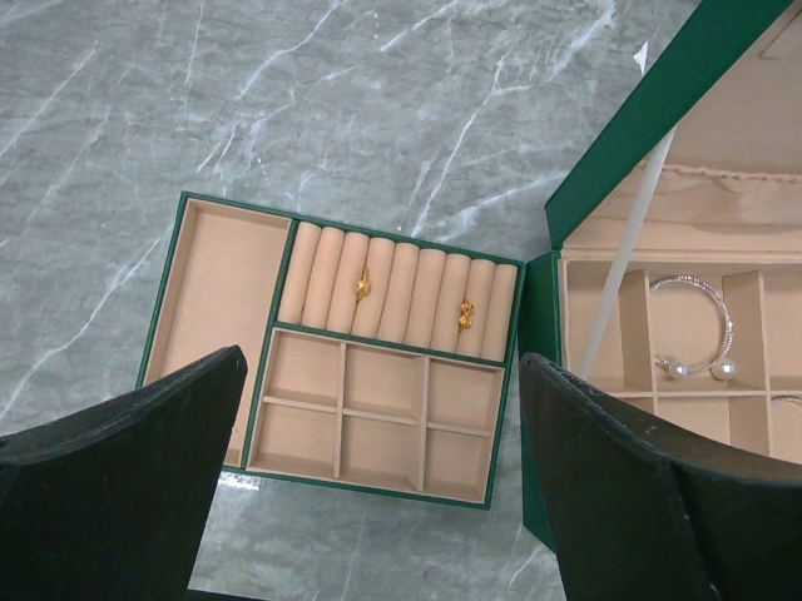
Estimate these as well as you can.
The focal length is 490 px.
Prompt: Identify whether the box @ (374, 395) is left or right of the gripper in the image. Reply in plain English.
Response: I'd say left.

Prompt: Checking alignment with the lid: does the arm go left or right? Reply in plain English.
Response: It's right for the lid.

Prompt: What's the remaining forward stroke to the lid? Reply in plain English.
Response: Approximately 120 millimeters.

